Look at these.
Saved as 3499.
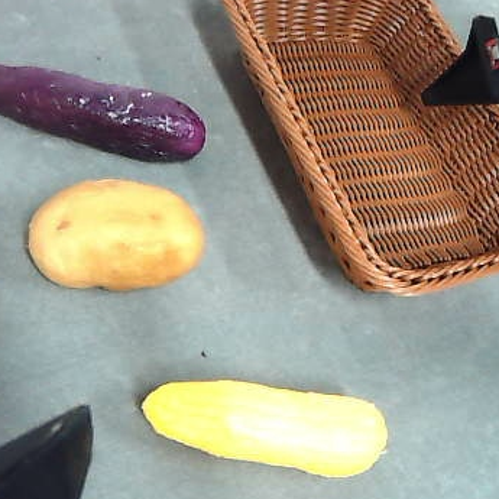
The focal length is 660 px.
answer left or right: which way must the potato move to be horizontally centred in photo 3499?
right
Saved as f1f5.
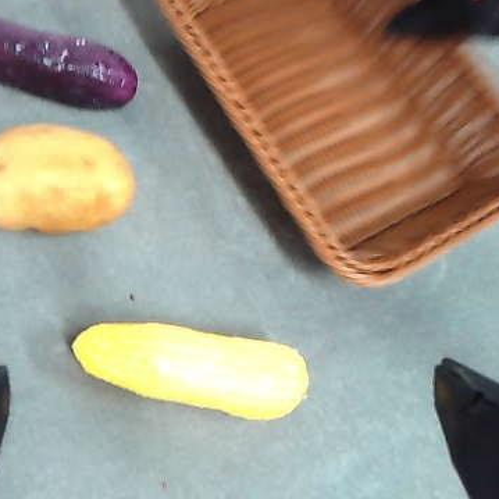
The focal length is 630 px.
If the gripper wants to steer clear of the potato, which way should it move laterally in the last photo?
right
